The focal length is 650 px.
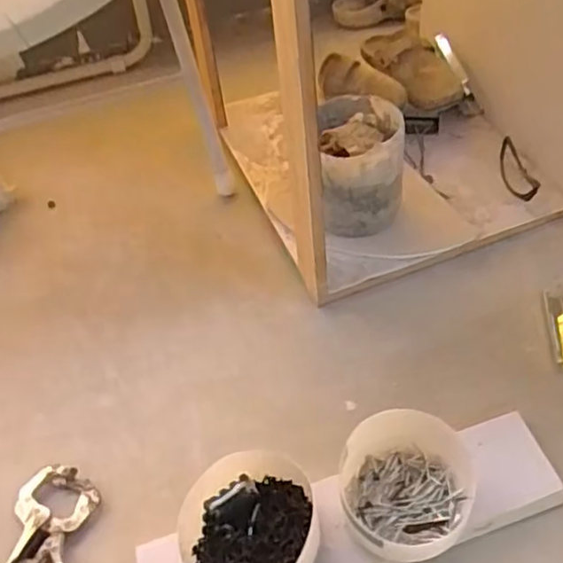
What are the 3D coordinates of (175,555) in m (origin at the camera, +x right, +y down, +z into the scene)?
(-0.117, 0.308, 0.732)

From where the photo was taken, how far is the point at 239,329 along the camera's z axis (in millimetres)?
954

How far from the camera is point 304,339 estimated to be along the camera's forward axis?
931 mm

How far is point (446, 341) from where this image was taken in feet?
2.93

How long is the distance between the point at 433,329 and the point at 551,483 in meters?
0.27

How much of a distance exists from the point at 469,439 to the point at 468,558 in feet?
0.46

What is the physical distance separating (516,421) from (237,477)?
35.2 centimetres

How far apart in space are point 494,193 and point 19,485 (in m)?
0.81

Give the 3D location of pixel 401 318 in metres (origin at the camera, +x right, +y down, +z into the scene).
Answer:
(0.175, 0.054, 0.926)

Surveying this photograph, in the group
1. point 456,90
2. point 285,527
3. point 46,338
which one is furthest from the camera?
point 456,90

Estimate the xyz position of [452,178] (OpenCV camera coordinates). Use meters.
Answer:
(0.297, -0.177, 1.101)

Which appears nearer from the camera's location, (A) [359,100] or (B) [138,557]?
(B) [138,557]

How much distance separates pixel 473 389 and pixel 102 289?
597 mm

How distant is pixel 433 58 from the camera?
1162 mm

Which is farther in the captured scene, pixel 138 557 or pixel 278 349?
pixel 278 349

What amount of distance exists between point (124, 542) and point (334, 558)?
0.827 ft

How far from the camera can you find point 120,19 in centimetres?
135.8

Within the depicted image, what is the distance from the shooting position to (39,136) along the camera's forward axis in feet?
4.01

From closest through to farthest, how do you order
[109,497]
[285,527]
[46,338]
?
1. [285,527]
2. [109,497]
3. [46,338]

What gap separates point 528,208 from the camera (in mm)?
1029

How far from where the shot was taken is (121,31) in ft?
4.53

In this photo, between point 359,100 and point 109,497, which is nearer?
point 109,497

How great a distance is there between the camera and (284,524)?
2.268 ft
